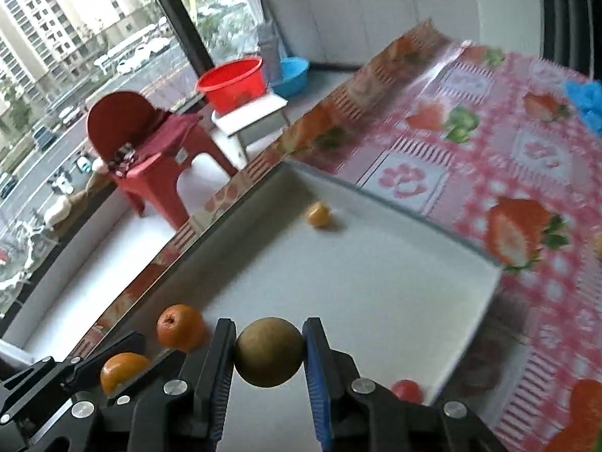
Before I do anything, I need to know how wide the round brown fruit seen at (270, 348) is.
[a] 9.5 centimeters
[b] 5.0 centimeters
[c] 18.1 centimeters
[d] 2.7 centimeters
d
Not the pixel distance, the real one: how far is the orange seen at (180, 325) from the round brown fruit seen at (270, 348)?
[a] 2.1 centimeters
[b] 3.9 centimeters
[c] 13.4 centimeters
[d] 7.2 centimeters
c
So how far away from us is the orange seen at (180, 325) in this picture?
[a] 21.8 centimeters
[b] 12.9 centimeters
a
